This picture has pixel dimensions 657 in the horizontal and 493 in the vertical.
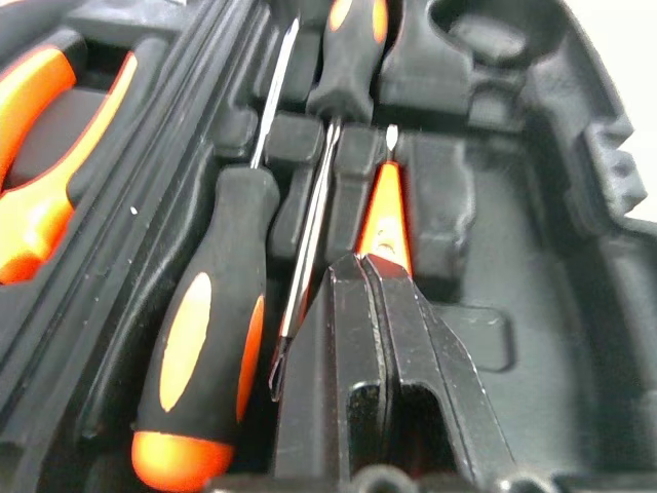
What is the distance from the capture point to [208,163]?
0.124 metres

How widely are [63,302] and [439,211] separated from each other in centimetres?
9.8

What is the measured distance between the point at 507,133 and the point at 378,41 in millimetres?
62

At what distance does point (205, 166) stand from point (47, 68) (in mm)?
75

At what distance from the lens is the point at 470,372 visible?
6.2 centimetres

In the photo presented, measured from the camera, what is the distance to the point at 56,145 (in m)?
0.129

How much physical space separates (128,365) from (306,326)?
47 mm

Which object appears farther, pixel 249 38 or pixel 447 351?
pixel 249 38

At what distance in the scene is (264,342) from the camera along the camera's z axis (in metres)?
0.105

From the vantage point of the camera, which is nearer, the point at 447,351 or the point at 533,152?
the point at 447,351

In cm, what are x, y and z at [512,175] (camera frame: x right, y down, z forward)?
(6.8, -2.6, 14.8)

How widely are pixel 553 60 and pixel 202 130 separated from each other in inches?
5.47

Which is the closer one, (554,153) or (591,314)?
(591,314)

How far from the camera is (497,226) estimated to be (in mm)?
136

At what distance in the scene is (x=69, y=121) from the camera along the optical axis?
0.134 metres

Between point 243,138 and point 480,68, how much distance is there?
102 millimetres

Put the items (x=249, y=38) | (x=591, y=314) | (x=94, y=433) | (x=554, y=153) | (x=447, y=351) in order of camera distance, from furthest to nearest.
(x=249, y=38) → (x=554, y=153) → (x=591, y=314) → (x=94, y=433) → (x=447, y=351)

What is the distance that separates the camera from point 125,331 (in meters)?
0.095

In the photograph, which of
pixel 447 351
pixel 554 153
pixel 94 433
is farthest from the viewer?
pixel 554 153

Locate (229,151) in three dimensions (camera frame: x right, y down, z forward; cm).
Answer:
(-3.1, -3.0, 12.8)

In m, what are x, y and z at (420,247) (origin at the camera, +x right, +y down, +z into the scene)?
(0.025, 0.000, 0.112)

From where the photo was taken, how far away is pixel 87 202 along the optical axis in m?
0.107

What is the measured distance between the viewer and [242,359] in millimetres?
92
